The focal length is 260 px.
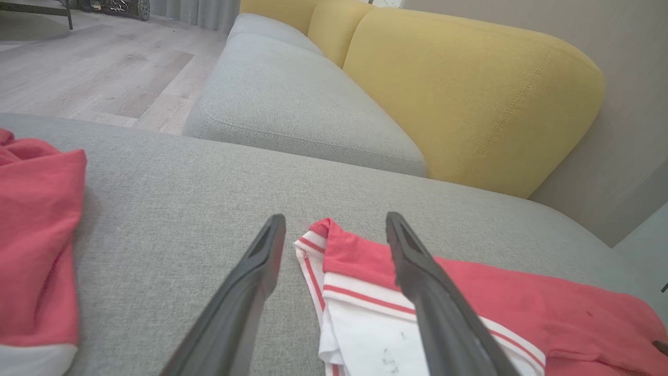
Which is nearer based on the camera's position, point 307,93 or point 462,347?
point 462,347

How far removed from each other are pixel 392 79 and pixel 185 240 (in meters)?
0.945

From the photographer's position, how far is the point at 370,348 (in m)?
0.150

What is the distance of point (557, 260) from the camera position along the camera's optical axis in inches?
13.31

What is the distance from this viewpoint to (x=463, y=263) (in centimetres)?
24.3

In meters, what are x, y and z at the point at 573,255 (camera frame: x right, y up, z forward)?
(0.362, -0.084, 0.372)

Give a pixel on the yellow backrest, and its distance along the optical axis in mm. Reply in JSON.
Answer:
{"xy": [469, 94], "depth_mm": 611}

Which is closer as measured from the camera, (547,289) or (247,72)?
(547,289)

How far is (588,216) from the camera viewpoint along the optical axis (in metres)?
0.622

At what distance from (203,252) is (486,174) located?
25.37 inches

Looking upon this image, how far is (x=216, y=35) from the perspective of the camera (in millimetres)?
2703

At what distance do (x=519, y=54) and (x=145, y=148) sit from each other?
699 millimetres

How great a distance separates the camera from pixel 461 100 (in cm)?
62.9

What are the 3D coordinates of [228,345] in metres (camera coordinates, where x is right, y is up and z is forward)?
(-0.024, -0.034, 0.058)

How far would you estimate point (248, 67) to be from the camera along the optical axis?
0.694 m

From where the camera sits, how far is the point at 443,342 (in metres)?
0.059

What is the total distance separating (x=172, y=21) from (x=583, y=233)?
3622 millimetres

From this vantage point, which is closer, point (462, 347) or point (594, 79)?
point (462, 347)
